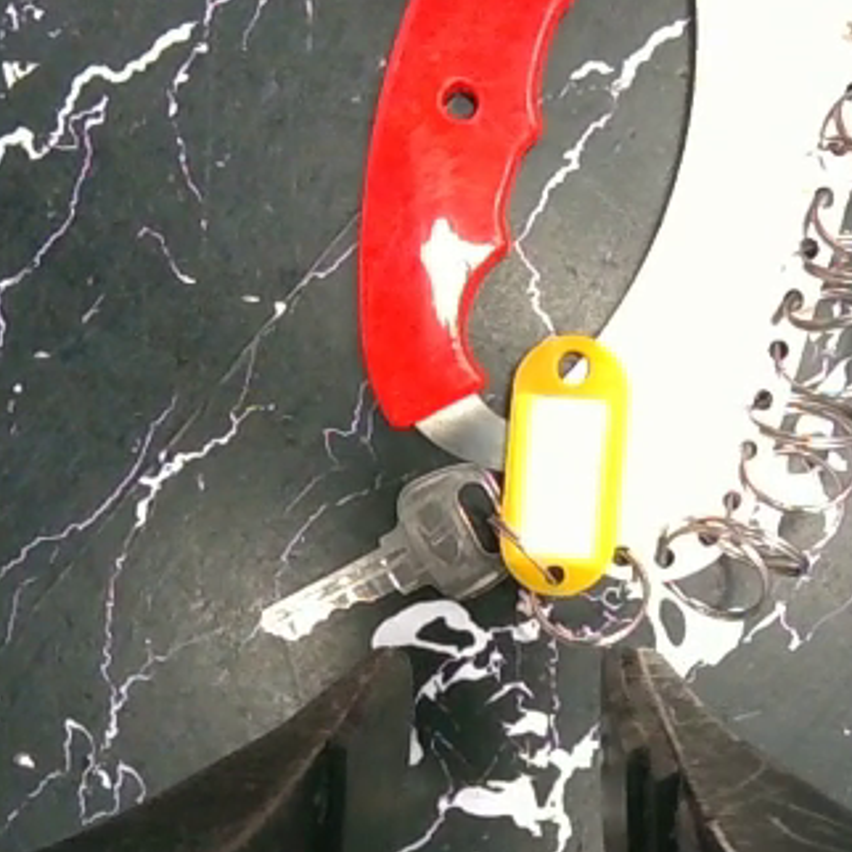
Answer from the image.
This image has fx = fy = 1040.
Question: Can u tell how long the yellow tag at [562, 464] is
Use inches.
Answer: I make the yellow tag at [562, 464] about 1.9 inches.

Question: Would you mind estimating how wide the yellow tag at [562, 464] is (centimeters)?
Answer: About 2.2 centimeters.

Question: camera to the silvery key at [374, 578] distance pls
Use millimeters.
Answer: The depth is 202 millimeters.

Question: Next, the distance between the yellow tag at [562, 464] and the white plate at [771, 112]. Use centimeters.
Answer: About 7.8 centimeters, straight-line.

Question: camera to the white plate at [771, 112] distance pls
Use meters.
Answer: 0.195 meters from the camera.

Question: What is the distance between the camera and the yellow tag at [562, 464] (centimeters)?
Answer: The yellow tag at [562, 464] sits about 19.1 centimeters away.

